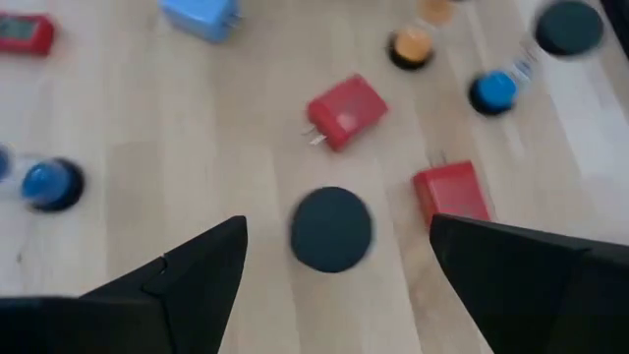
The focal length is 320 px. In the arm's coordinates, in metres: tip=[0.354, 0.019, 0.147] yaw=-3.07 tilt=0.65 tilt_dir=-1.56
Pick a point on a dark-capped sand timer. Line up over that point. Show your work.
Dark-capped sand timer: pixel (330, 229)
Where the gripper would land: (328, 245)
Error right in the picture: about 0.002 m
Error up in the picture: about 0.009 m
Picture right, in the arm's axes = (cos(yaw), sin(yaw)) = (cos(-3.07), sin(-3.07)) = (-0.997, -0.072)
Picture up, in the arm's axes = (-sin(yaw), cos(yaw)) = (0.072, -0.997)
Move = error right * picture right + error up * picture up = 0.002 * (-0.997, -0.072) + 0.009 * (0.072, -0.997) = (-0.001, -0.009) m
New position = tip + move = (0.354, 0.019) + (-0.001, -0.009) = (0.353, 0.010) m
Distance to move = sqrt((-0.001)^2 + (-0.009)^2) = 0.009 m
Lined up already (within 0.02 m)? 0.009 < 0.02, so yes
